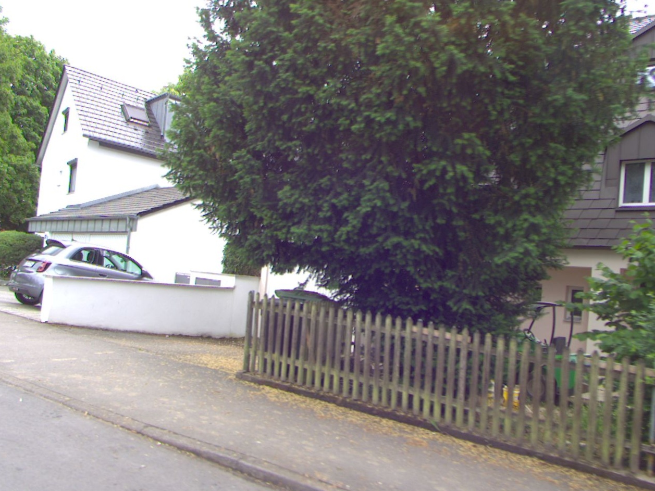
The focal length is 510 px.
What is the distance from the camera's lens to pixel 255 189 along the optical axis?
232 inches

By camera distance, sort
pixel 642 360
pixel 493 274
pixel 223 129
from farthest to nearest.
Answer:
pixel 223 129 > pixel 493 274 > pixel 642 360

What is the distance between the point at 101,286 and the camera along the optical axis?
9.37m

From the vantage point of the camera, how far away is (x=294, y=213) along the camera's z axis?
232 inches

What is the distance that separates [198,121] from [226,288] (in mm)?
5779

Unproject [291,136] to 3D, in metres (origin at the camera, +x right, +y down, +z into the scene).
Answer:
(-0.42, -1.24, 6.14)

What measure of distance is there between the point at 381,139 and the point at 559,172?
5.83 ft

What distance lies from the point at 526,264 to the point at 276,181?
294 centimetres

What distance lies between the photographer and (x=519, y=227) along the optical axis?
5.20 m

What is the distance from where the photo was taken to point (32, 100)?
39358 mm

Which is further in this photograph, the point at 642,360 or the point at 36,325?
the point at 36,325

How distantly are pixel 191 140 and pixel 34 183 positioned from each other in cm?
2708

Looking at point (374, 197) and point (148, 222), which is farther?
point (148, 222)

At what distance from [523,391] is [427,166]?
20.4 feet

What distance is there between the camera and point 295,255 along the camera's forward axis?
24.6 ft

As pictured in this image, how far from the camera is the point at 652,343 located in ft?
14.3

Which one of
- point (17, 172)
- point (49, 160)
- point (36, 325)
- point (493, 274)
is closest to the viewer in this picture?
point (493, 274)

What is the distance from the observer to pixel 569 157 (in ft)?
16.8

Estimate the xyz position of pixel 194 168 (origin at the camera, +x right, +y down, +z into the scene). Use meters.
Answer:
(-1.56, -0.87, 6.13)

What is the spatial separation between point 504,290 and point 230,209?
3869 millimetres

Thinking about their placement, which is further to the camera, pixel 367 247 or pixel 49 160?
pixel 49 160

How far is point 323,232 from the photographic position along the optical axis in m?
5.73

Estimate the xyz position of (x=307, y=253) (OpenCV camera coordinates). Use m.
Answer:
(-0.27, 0.11, 6.92)
